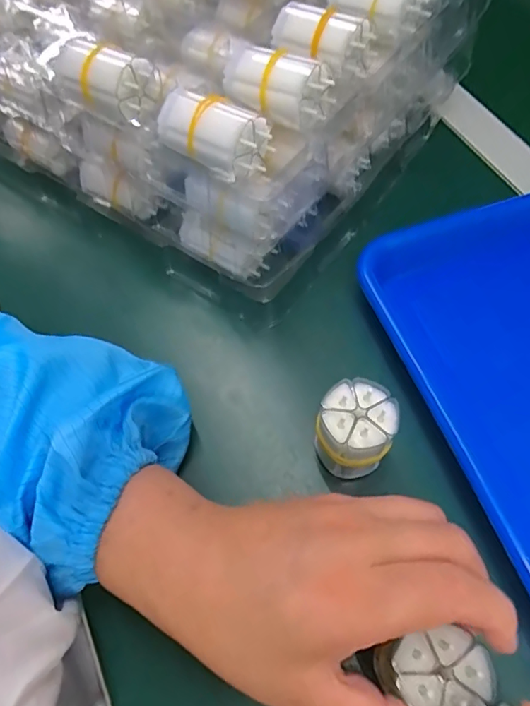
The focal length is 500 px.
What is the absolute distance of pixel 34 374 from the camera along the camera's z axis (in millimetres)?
246

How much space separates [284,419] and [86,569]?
0.460ft

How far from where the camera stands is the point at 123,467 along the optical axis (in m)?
0.239

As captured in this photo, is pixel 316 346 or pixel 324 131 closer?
pixel 324 131

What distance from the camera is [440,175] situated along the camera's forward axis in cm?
43.2

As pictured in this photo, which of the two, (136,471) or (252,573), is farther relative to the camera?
(136,471)

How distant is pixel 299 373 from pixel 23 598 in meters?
0.199

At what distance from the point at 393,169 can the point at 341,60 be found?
0.378 feet

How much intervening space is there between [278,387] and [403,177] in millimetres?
215

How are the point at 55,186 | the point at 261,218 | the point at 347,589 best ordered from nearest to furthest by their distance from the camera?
the point at 347,589 < the point at 261,218 < the point at 55,186

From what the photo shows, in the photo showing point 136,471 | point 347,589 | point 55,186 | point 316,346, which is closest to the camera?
point 347,589

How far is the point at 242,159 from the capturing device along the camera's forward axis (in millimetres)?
274

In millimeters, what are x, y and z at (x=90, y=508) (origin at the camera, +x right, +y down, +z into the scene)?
(-77, 69, 220)

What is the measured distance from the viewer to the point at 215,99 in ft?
0.908

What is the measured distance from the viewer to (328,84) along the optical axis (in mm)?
292

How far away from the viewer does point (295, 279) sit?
35.7cm

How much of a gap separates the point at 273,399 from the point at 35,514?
0.503ft

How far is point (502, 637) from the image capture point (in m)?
0.186

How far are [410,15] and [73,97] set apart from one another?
22.8 centimetres

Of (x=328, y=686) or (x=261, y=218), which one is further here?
(x=261, y=218)

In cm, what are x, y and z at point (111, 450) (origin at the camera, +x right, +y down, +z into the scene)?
(-7.5, 4.8, 24.2)

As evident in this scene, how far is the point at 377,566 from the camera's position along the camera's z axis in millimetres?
185

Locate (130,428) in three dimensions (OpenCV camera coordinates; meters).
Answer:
(-0.070, 0.039, 0.257)
